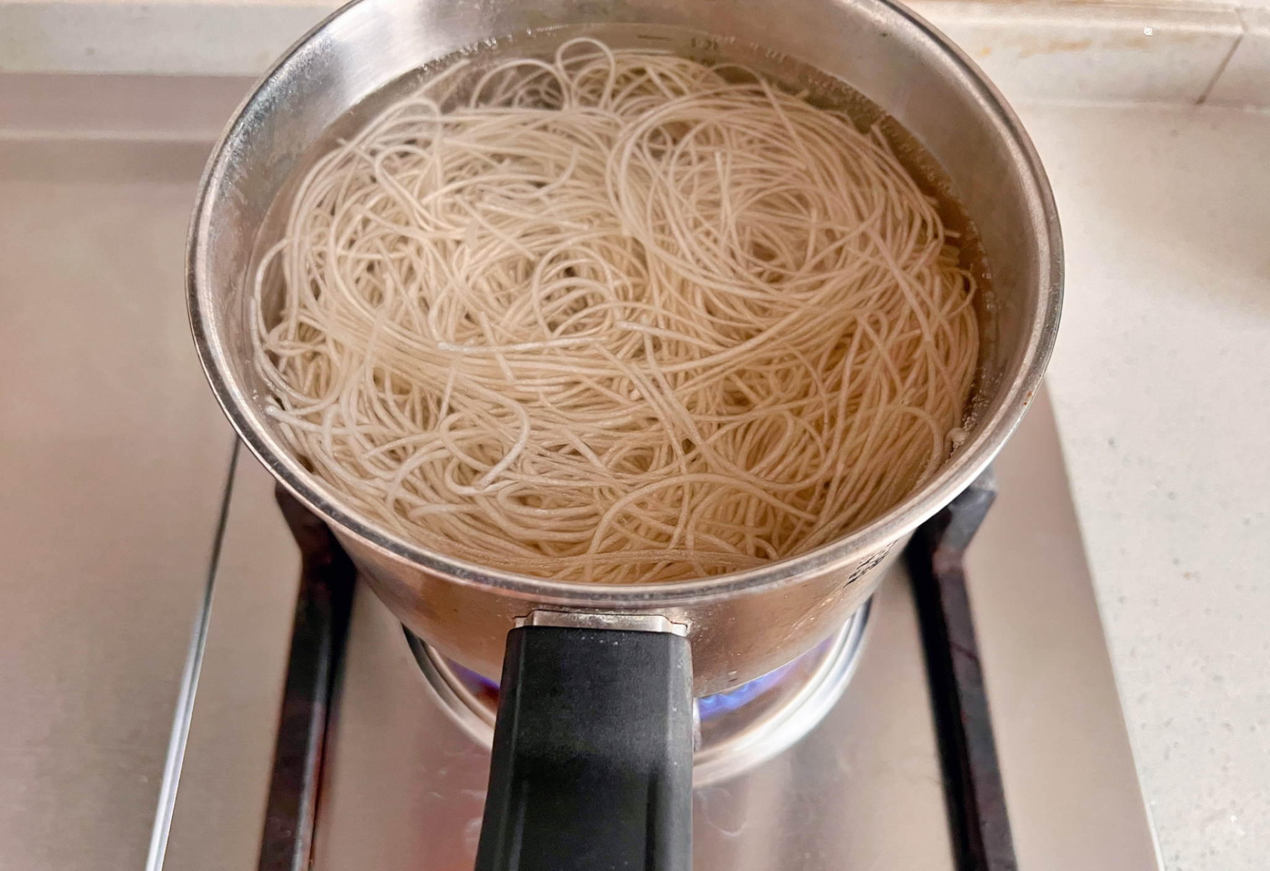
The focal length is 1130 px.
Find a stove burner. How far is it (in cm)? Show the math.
Position in the image: (719, 716)
Edge pixels: (441, 701), (841, 694)
Size in the image = sqrt((841 - 441)^2 + (701 - 694)^2) = 400 px
Real size: about 9.6 cm
Depth = focal length * real size / size in the image = 1130 * 9.6 / 400 = 27.1 cm
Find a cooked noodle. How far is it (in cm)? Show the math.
Position in the image: (615, 319)
Edge pixels: (259, 304), (975, 334)
Size in the image = sqrt((975 - 259)^2 + (334 - 304)^2) = 717 px
Real size: about 17.0 cm
Depth = focal length * real size / size in the image = 1130 * 17.0 / 717 = 26.8 cm
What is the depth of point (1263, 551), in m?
0.299
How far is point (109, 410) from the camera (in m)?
0.319
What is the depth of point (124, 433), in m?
0.316
